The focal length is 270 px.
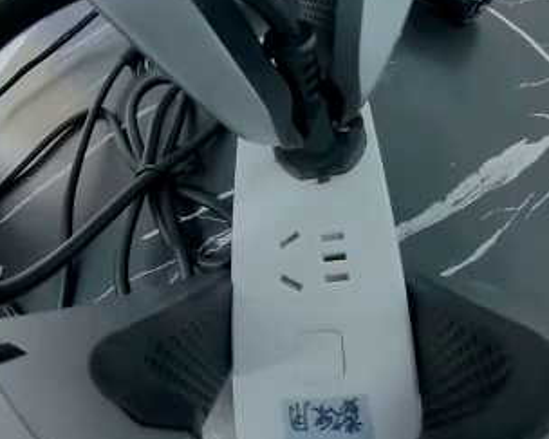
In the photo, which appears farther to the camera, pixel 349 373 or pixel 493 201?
pixel 493 201

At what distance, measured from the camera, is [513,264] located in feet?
0.337

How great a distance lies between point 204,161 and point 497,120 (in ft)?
0.570

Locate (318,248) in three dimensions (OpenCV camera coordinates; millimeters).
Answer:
(15, 10, 97)

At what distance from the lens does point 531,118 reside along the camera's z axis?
0.111 meters

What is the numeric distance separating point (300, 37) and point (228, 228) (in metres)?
0.101

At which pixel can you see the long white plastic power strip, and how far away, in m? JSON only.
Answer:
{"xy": [316, 293], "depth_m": 0.094}

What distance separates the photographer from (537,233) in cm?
10.1

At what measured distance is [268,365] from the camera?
0.299 ft

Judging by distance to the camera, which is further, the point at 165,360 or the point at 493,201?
the point at 493,201

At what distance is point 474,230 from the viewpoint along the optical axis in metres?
0.112

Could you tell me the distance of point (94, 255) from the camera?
159mm

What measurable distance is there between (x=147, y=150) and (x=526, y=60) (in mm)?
259

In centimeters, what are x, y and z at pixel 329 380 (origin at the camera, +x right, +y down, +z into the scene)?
(1.5, 5.2, 8.5)

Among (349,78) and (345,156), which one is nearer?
(349,78)

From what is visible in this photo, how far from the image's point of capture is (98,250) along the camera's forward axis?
15.9 cm

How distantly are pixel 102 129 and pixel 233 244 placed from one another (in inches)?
6.05

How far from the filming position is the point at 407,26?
5.81 inches
